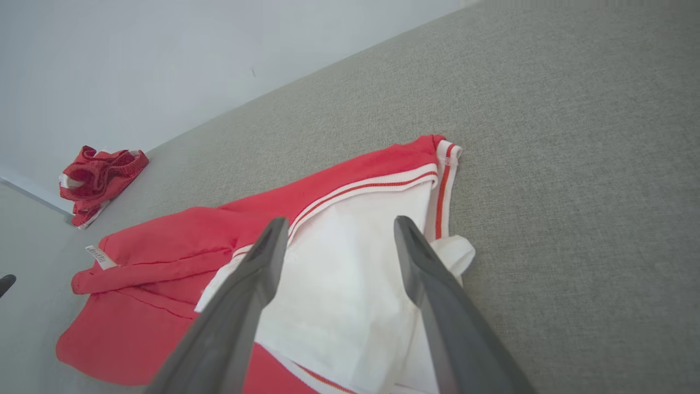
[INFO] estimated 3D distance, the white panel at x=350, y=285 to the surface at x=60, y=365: 0.39 m
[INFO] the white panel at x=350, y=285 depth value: 0.15 m
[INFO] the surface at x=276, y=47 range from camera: 0.50 m
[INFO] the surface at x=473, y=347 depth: 0.06 m
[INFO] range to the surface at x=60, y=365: 0.30 m
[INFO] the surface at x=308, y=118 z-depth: 0.30 m
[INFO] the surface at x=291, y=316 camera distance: 0.16 m
